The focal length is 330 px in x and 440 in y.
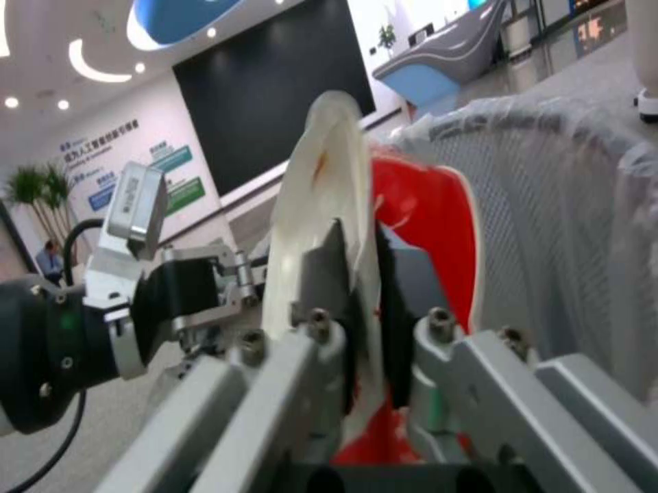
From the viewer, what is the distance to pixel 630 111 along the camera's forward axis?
1453mm

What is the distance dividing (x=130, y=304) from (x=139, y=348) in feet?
0.060

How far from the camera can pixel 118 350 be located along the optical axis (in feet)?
0.561

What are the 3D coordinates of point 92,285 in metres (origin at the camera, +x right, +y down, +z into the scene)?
(-0.127, 0.014, 0.176)

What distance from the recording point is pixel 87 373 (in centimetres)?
16.6

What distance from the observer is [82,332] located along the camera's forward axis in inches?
6.59

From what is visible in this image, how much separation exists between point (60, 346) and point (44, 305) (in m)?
0.019

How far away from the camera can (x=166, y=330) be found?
0.596 feet

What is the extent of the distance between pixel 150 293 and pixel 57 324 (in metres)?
0.042

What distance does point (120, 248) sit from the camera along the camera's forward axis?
18.8 cm

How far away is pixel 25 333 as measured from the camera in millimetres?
157

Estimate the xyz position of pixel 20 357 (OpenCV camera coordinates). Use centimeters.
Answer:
(-14.4, 3.7, 15.4)

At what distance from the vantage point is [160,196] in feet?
0.697

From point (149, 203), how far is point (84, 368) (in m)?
0.077

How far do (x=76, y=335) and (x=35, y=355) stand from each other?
1.6 cm

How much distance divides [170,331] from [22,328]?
0.063 m

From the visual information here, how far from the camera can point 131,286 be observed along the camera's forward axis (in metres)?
0.180

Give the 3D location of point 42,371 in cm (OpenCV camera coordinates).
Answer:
(-13.7, 4.3, 15.8)
